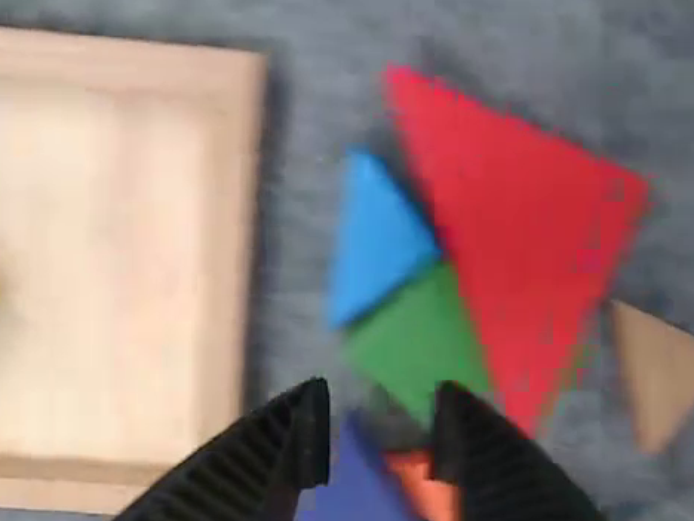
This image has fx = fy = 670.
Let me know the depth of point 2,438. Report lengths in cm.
Estimated at 19.0 centimeters.
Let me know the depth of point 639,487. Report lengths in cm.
Estimated at 19.1 centimeters.
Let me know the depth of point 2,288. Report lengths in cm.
Estimated at 17.7 centimeters.
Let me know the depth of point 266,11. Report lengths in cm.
Estimated at 15.9 centimeters.
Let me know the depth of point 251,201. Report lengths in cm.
Estimated at 16.3 centimeters.
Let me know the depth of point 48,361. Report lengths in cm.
Estimated at 18.3 centimeters.
